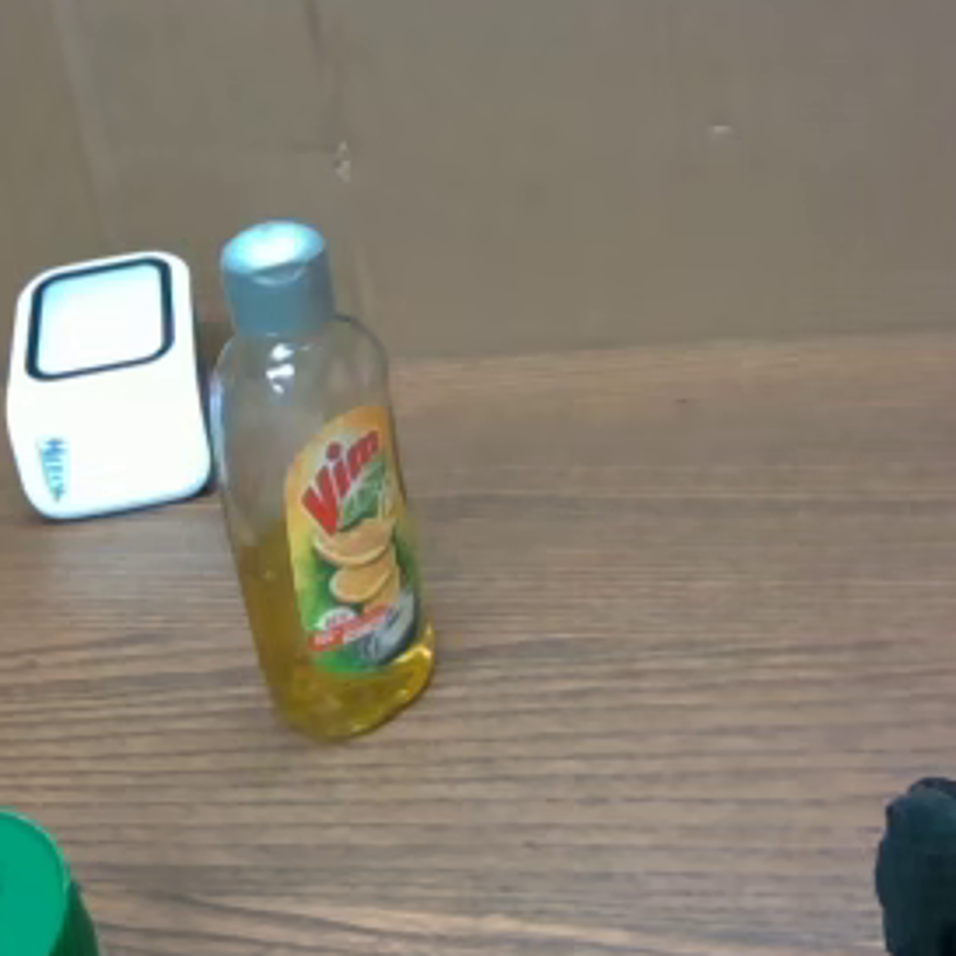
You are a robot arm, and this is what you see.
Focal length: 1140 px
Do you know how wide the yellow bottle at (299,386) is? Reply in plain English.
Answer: The real-world width of the yellow bottle at (299,386) is close to 55 mm.
